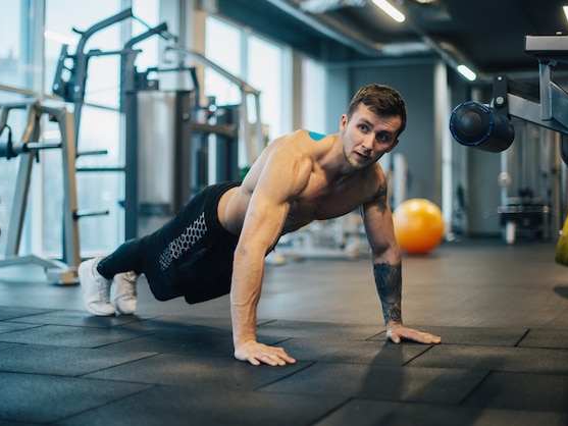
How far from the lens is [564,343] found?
249 centimetres

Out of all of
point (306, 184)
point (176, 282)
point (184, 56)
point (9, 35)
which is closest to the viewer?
point (306, 184)

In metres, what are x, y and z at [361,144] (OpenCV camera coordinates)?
(0.23, -0.21, 2.17)

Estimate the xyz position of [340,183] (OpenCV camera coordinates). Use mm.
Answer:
(185, -96, 2397)

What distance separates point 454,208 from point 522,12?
15.3 ft

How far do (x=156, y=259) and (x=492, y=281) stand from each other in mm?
3014

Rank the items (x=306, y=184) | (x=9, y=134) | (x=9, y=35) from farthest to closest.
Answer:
1. (x=9, y=35)
2. (x=9, y=134)
3. (x=306, y=184)

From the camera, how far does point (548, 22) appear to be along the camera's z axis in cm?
1061

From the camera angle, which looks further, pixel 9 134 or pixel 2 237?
pixel 2 237

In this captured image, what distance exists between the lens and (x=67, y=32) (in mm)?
7086

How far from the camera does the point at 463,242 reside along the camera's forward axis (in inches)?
462

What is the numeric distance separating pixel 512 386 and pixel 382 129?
80cm

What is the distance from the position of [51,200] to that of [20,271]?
1292 millimetres

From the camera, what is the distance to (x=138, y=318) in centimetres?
319

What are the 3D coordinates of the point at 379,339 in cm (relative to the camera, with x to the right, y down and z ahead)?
(34, 45, 258)

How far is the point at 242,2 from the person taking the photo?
952 centimetres

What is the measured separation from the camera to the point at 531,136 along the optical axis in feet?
42.1

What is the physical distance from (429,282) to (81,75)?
9.72ft

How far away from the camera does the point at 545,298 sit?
4018 mm

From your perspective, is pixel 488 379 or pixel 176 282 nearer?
pixel 488 379

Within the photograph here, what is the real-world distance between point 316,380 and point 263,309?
1.65 meters

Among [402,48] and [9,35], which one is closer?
[9,35]

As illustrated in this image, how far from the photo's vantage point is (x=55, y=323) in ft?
9.80
